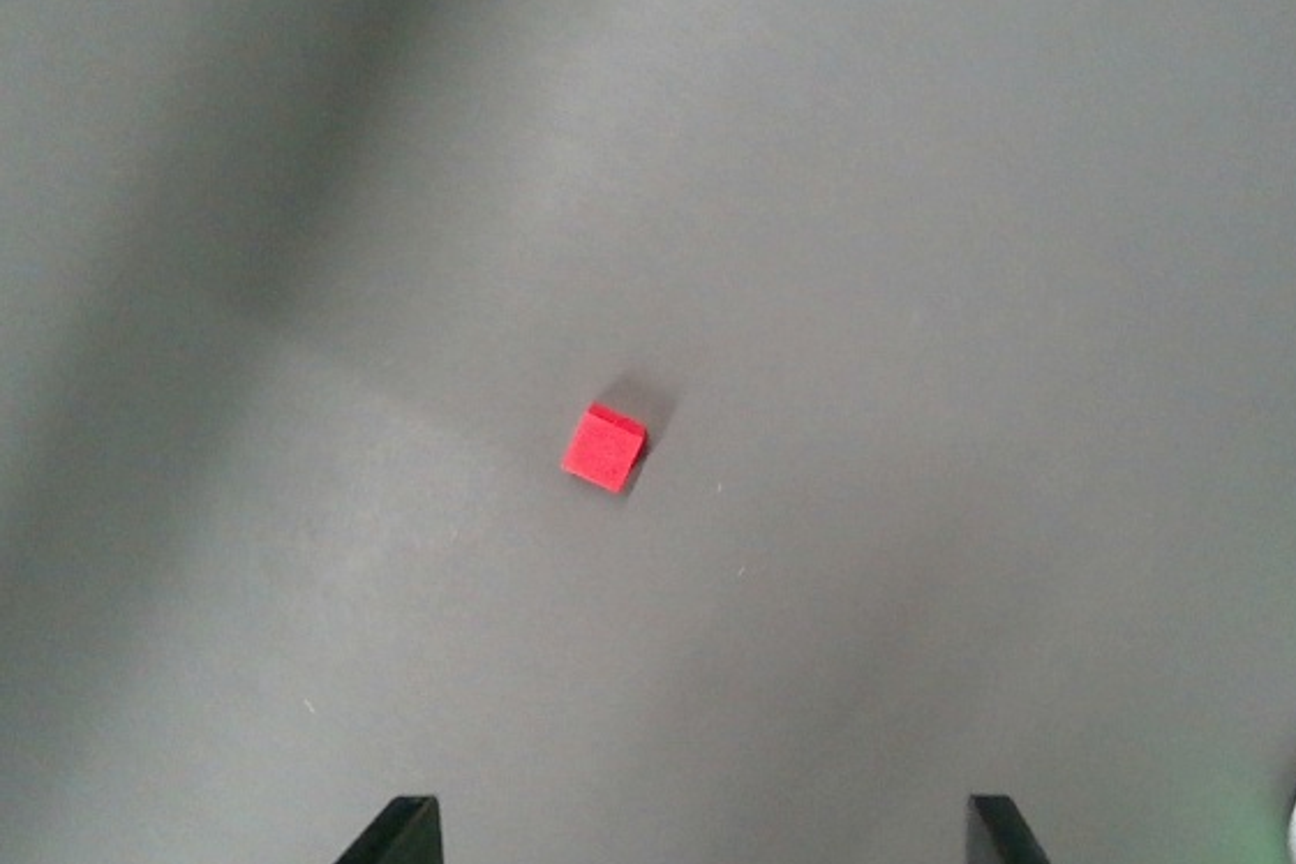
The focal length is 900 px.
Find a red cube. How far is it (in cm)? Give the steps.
Location: (608, 440)
Edges: (589, 481), (620, 414)
Apparent size = sqrt((620 - 589)^2 + (481 - 414)^2) = 74 px
Physical size: about 4.2 cm
Depth = focal length * physical size / apparent size = 900 * 4.2 / 74 = 51.1 cm
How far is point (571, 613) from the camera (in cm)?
56.4
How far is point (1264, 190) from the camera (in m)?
0.518
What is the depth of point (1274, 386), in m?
0.550
